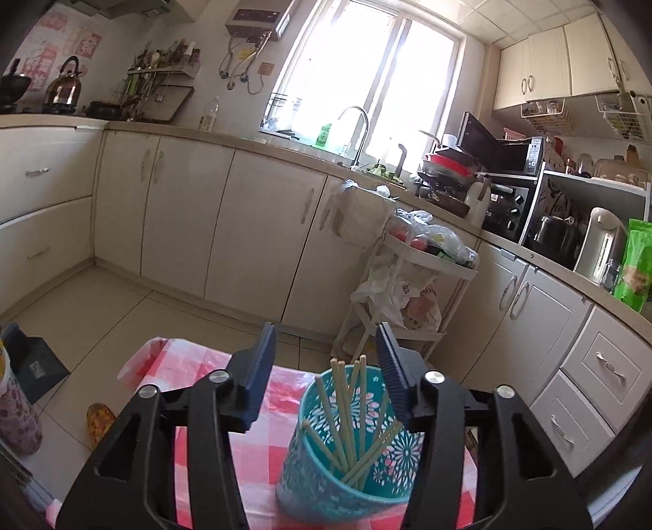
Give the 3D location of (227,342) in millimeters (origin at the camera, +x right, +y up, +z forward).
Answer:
(-406, -327, 972)

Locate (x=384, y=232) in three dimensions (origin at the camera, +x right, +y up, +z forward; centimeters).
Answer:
(21.2, 11.5, 85.6)

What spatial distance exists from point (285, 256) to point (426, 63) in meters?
1.706

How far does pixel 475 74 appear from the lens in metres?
1.183

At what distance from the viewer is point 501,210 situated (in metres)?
1.077

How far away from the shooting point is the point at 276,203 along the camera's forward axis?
36.90 inches

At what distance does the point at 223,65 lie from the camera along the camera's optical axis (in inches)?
43.38

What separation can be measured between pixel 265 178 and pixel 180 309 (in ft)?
2.344

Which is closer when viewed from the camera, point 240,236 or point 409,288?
point 409,288

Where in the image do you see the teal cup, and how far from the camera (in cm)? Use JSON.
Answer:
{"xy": [321, 481], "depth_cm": 11.0}

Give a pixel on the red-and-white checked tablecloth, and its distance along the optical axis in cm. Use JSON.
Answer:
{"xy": [195, 367], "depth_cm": 31.6}

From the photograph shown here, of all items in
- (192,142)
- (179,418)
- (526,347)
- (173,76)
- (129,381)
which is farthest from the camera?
(173,76)

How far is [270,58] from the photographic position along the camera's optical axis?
1.137 meters

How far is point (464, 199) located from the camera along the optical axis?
46.41 inches

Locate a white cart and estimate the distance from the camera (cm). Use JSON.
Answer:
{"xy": [423, 285], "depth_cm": 77.7}

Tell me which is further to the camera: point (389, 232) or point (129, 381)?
point (389, 232)

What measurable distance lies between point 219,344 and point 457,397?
104.0 centimetres

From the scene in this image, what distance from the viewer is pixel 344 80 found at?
1314 millimetres

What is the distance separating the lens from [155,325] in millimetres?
867

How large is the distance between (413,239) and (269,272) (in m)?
0.589
